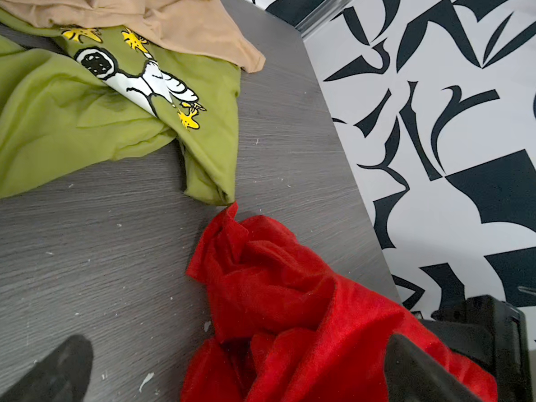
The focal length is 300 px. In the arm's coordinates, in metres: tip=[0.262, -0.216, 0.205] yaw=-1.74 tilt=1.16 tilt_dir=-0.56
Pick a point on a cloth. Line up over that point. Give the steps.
Cloth: at (284, 397)
Going straight down, the gripper lands at: (52, 371)
Offset right in the picture ≈ 0.106 m
Offset up in the picture ≈ -0.015 m
Picture right, in the arm's axes = (cos(yaw), sin(yaw)) = (cos(-1.74), sin(-1.74)) = (-0.168, -0.986)
Picture up, in the arm's axes = (-sin(yaw), cos(yaw)) = (0.986, -0.168)
Move = offset right × picture right + offset up × picture up = 0.106 × (-0.168, -0.986) + (-0.015) × (0.986, -0.168) = (-0.033, -0.102) m
New position = tip + move = (0.262, -0.216) + (-0.033, -0.102) = (0.229, -0.318) m
Length of the move = √((-0.033)² + (-0.102)²) = 0.107 m
Lined up before moving (within 0.02 m)? 0.107 ≥ 0.02, so no
